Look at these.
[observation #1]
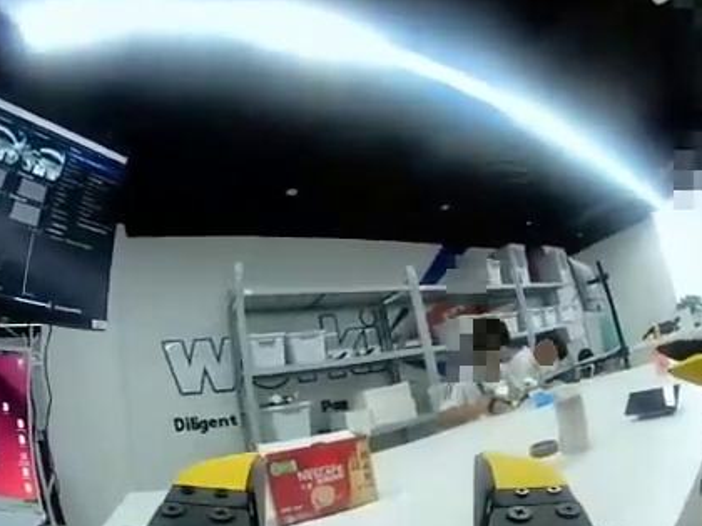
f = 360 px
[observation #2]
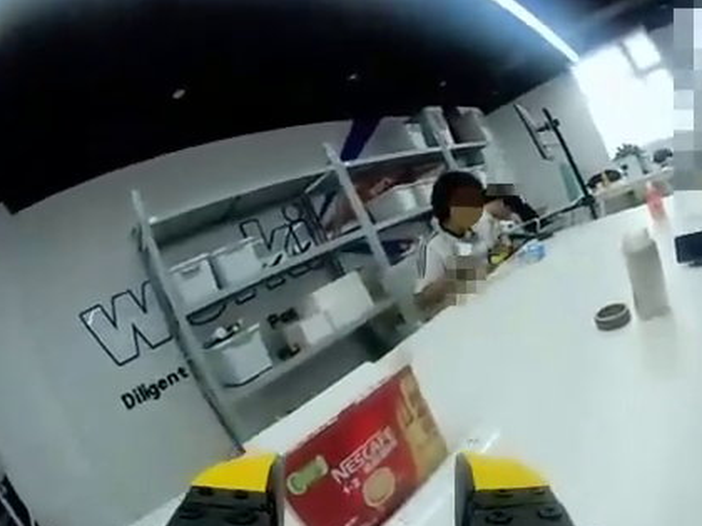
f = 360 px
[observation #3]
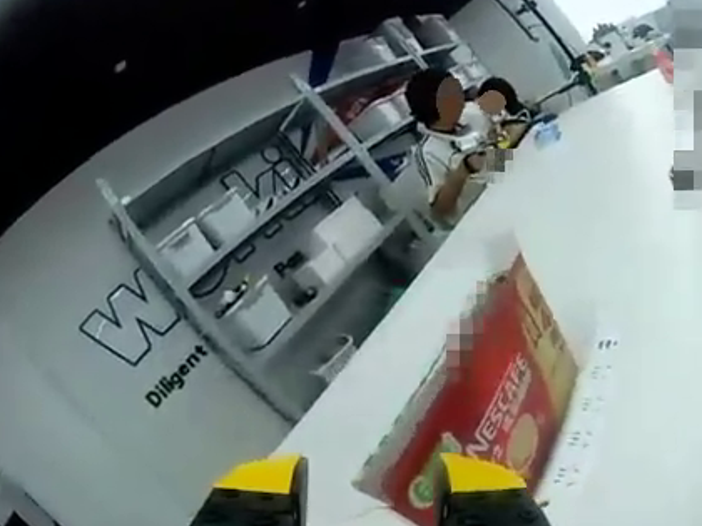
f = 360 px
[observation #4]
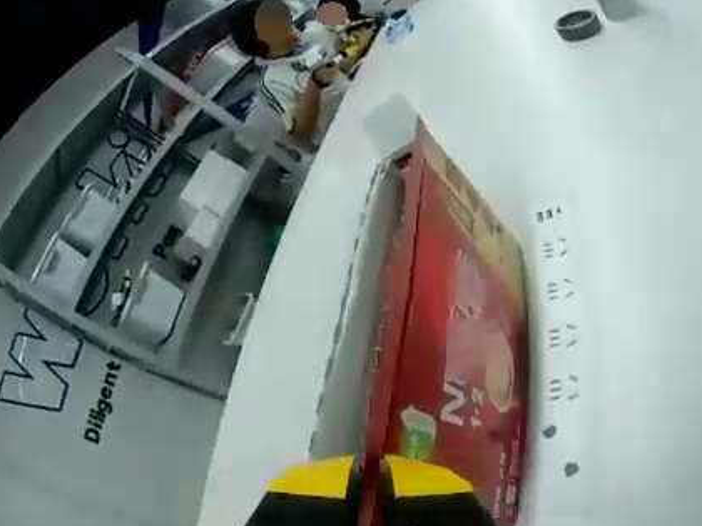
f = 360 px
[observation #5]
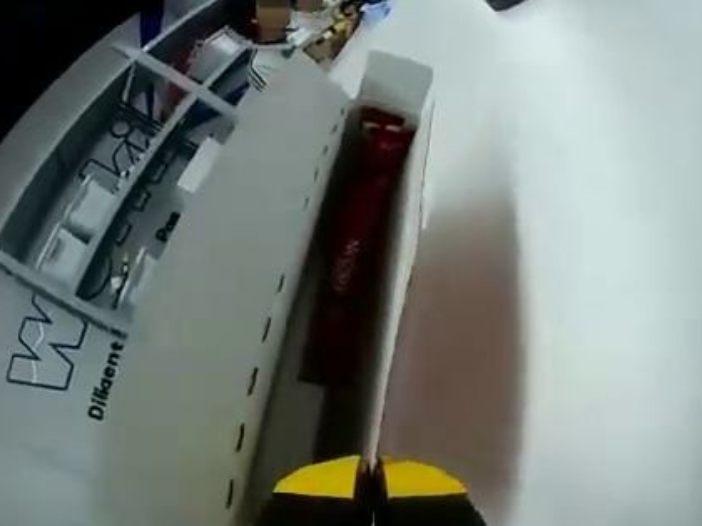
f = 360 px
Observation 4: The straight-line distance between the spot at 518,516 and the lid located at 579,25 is 0.63 meters.
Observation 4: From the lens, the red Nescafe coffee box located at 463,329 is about 0.19 meters away.
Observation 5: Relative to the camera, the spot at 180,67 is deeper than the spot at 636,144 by 2.44 meters.
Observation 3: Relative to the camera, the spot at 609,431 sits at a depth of 0.23 meters.
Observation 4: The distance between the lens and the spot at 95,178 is 1.93 meters.
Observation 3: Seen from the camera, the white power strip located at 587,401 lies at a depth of 0.28 meters.
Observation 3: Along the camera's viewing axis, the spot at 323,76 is 3.30 meters out.
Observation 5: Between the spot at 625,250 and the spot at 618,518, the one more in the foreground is the spot at 618,518.
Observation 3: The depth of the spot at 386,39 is 3.24 meters.
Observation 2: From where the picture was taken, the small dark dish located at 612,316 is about 0.55 meters away.
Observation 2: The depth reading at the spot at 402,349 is 1.12 meters.
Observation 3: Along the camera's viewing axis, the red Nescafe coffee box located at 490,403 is 0.24 meters out.
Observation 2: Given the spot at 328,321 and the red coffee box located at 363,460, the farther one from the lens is the spot at 328,321.
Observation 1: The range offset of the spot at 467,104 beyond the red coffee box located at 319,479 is 1.68 meters.
